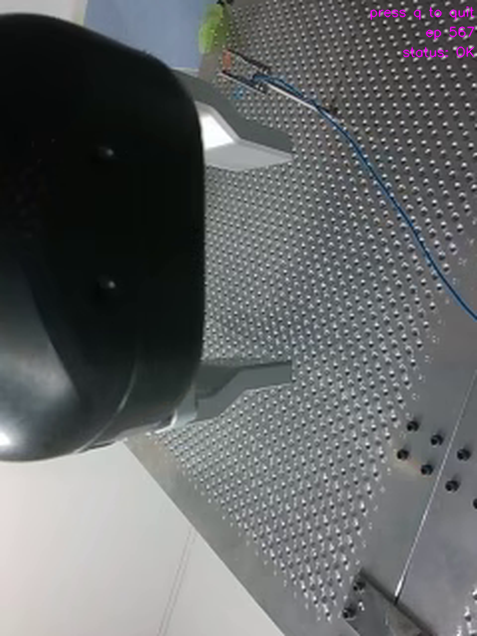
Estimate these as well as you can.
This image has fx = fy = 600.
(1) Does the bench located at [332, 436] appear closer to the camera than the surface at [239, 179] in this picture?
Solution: yep
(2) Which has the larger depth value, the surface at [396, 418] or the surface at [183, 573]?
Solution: surface at [183, 573]
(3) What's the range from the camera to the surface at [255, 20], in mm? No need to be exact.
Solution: 951
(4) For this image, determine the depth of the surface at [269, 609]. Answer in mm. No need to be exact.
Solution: 713
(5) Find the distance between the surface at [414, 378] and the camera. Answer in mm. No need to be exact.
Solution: 596
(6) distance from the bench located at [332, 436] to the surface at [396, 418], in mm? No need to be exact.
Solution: 92
